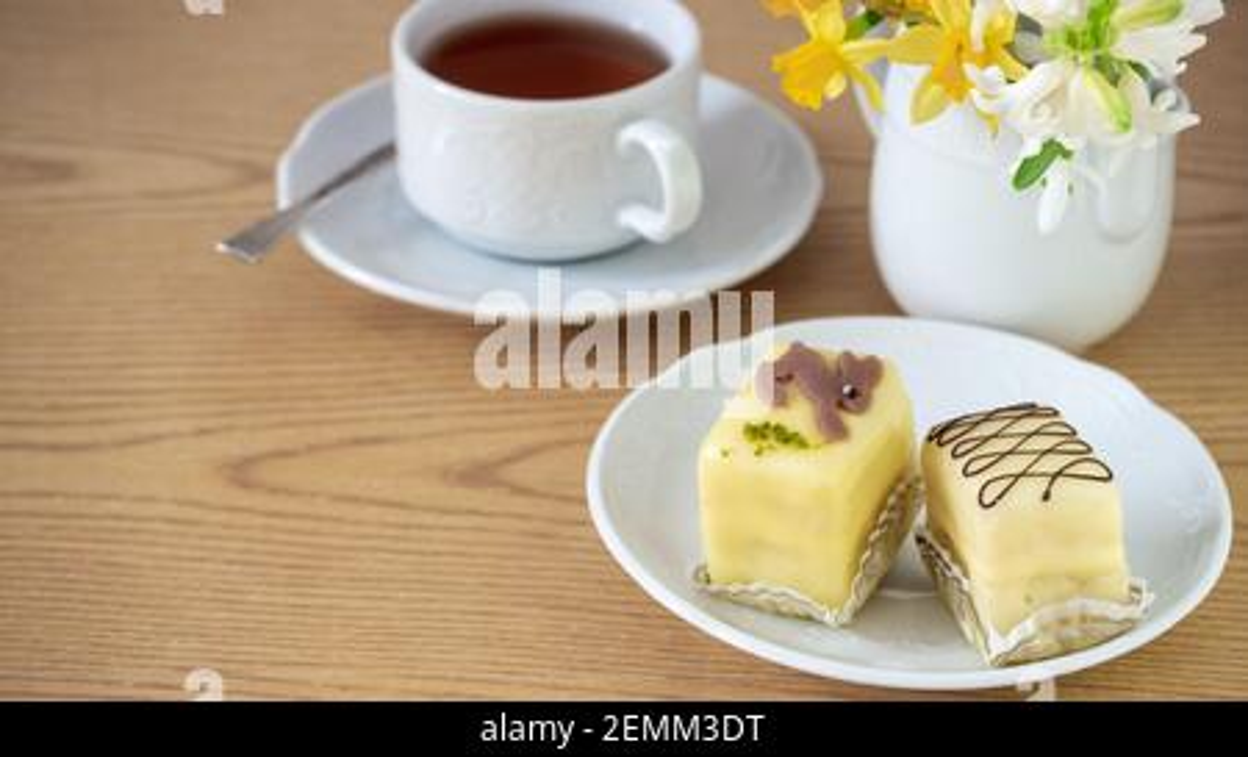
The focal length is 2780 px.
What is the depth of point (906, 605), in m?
0.732
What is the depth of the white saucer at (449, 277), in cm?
85.2
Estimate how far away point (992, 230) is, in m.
0.786
